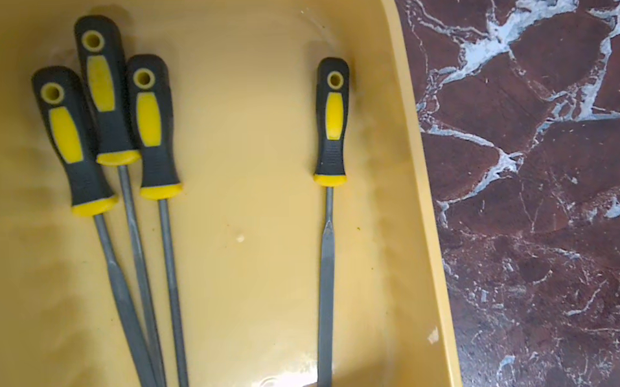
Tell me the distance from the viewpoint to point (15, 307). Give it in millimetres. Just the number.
187
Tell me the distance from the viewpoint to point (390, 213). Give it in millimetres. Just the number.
224
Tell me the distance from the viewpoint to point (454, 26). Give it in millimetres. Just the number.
242
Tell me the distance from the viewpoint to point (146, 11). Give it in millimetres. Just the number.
223
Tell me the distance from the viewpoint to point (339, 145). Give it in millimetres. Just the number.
226
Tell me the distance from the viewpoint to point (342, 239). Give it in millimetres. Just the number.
240
